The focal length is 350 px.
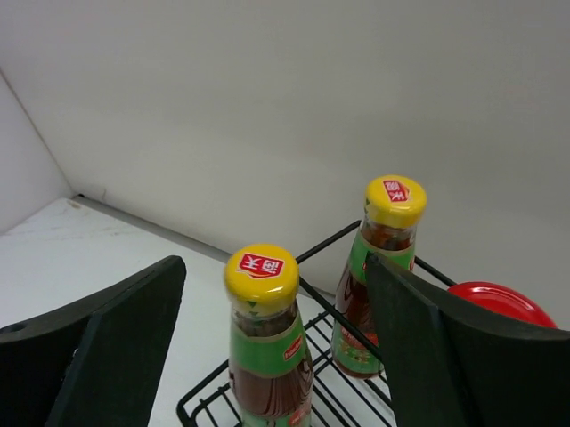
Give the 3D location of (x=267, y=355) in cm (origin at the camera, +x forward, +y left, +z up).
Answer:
(16.9, 0.9, -6.7)

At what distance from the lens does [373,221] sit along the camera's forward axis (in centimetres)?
19.2

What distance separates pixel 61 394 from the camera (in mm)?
70

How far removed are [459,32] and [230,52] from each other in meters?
0.224

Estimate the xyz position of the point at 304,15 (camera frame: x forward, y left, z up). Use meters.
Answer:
(0.319, -0.016, 0.183)

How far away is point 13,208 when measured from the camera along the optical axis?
675 mm

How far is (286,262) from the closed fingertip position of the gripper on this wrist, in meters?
0.009

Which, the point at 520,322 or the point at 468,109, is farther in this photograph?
the point at 468,109

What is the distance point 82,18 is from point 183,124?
6.96 inches

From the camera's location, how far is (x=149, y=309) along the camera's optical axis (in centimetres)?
11.2

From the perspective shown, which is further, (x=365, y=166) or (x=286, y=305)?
(x=365, y=166)

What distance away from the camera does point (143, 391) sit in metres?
0.108

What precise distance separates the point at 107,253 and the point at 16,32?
14.29 inches

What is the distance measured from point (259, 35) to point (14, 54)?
18.20 inches

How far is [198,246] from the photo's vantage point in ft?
2.057

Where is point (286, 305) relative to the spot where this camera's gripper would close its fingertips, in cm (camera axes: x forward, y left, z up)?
(0.1, -0.5, -1.9)

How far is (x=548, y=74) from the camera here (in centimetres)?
26.4

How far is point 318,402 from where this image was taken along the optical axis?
0.423m

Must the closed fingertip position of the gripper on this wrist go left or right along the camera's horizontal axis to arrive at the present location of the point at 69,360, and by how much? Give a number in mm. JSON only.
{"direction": "left", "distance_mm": 40}

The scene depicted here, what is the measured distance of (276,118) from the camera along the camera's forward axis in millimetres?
402

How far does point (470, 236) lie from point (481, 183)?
2.68 inches

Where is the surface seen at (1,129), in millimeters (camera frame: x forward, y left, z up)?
(622, 510, 155)

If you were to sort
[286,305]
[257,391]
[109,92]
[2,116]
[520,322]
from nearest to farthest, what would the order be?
[520,322] → [286,305] → [257,391] → [109,92] → [2,116]

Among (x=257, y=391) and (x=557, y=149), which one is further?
(x=557, y=149)

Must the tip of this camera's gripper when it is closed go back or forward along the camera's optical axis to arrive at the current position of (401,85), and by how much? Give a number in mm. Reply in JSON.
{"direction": "forward", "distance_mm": 169}

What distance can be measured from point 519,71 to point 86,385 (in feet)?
1.093

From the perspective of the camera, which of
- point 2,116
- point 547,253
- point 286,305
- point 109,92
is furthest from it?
point 2,116
